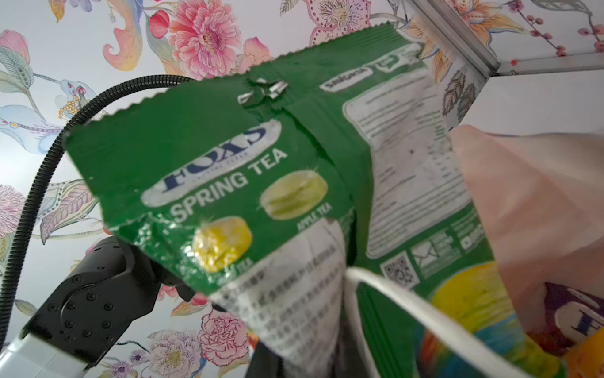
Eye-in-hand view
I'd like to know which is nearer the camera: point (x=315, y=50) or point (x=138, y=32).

point (x=315, y=50)

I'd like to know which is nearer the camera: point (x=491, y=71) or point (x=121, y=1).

point (x=121, y=1)

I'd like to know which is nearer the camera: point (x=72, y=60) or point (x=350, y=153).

point (x=350, y=153)

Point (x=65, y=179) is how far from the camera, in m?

0.500

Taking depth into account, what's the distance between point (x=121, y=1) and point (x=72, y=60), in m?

0.117

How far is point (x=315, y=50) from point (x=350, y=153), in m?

0.043

